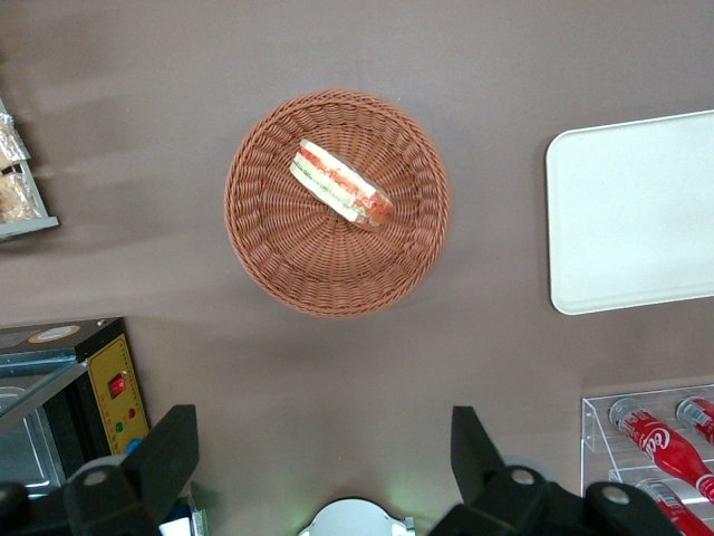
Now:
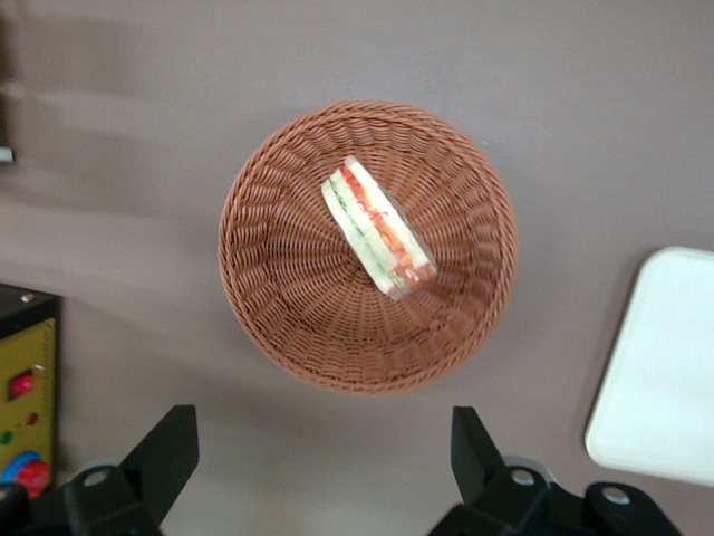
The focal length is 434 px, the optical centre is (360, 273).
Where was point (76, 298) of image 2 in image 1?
[135, 315]
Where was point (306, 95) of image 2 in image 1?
[258, 106]
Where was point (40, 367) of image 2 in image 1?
[125, 372]
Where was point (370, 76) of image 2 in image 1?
[300, 77]
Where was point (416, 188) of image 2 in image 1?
[359, 147]
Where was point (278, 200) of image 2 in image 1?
[261, 190]
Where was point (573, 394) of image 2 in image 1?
[531, 268]
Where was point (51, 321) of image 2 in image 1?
[122, 336]
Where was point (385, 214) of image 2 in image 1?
[338, 170]
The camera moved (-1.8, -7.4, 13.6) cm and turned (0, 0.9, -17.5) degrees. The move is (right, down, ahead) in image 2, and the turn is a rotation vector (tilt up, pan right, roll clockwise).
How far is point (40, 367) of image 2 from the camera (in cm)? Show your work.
Same point in image 1: (125, 372)
Lens distortion: small
With the camera's turn undone = (125, 372) rotated by (0, -0.9, 17.5) degrees = (97, 296)
Parallax in y = 296 - 367 = -71 px
Pixels from centre = 296 - 273 = 23 px
Depth = (focal length · move down - pixels from centre · move ahead) / parallax = (434 · (-7.4) - 23 · 13.6) / (-71) = (-3211.6 - 312.8) / (-71) = -3524.4 / (-71) = 49.6 cm
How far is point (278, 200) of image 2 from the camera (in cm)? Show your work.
Same point in image 1: (261, 190)
Lens distortion: small
With the camera's turn undone = (261, 190) rotated by (0, -0.9, 17.5) degrees = (284, 163)
Parallax in y = 163 - 200 = -37 px
Pixels from centre = 163 - 273 = -110 px
Depth = (focal length · move down - pixels from centre · move ahead) / parallax = (434 · (-7.4) - (-110) · 13.6) / (-37) = (-3211.6 - (-1496)) / (-37) = -1715.6 / (-37) = 46.4 cm
